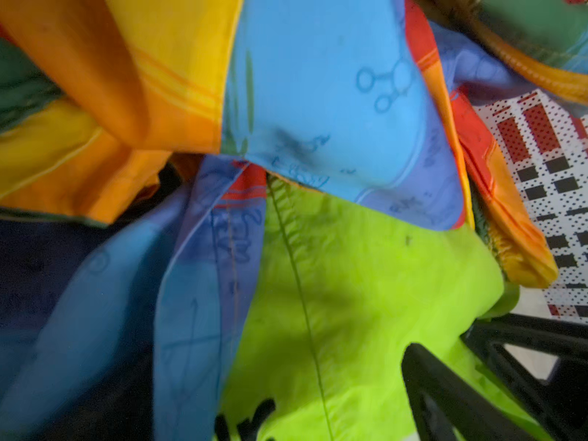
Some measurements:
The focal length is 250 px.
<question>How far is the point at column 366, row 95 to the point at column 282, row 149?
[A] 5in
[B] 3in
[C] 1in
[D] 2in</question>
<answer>C</answer>
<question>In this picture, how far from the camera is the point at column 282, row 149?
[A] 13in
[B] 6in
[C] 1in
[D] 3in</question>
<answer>D</answer>
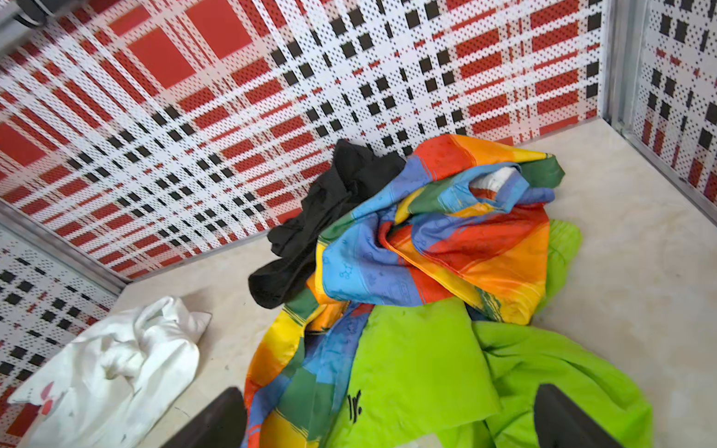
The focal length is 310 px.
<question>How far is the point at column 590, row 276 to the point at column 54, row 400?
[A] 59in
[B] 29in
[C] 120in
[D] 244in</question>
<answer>B</answer>
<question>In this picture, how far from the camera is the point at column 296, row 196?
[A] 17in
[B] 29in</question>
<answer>B</answer>
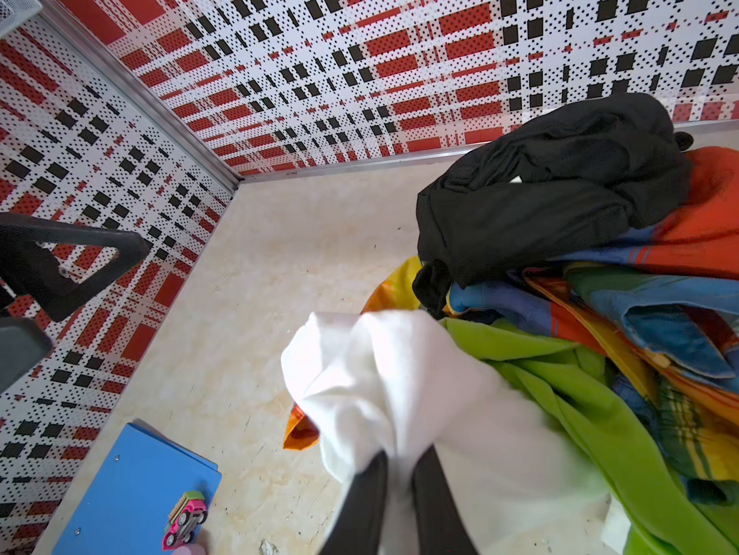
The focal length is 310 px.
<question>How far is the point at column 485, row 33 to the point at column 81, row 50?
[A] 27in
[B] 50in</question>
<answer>A</answer>
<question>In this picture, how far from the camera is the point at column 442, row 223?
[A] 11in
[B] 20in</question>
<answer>A</answer>
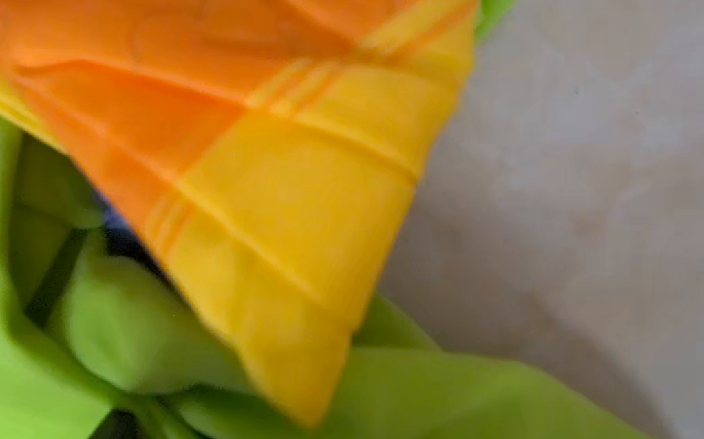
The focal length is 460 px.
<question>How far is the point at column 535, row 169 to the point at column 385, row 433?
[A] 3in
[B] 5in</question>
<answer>A</answer>
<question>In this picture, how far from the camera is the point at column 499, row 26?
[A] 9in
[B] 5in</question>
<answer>B</answer>
